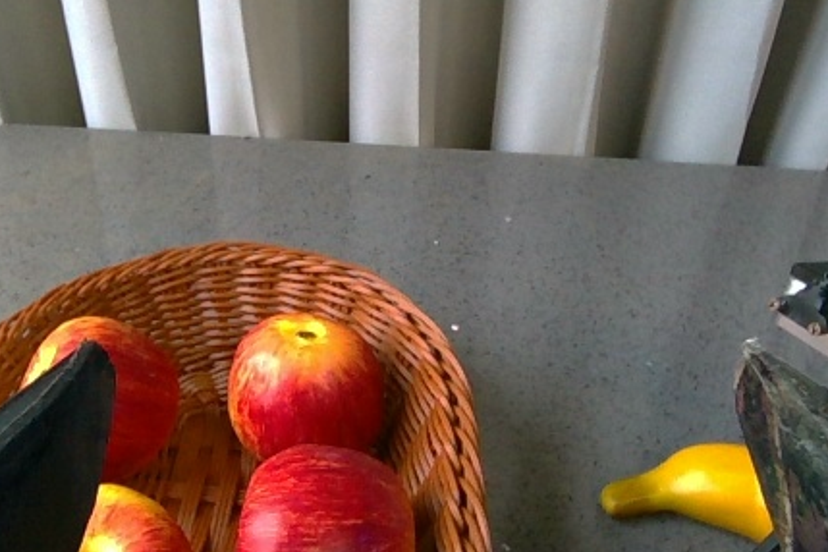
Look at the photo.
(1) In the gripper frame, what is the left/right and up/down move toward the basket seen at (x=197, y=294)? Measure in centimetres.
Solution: left 9.3 cm and down 18.8 cm
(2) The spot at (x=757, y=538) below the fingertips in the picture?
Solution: yes
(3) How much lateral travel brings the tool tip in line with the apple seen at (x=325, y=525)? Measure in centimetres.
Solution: left 1.7 cm
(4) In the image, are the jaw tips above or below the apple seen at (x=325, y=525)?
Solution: above
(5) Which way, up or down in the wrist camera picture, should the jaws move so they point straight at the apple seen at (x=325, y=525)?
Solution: down
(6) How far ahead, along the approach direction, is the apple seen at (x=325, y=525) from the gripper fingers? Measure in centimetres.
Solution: 9.2 cm
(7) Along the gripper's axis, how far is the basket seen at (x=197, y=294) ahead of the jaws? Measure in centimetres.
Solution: 27.3 cm
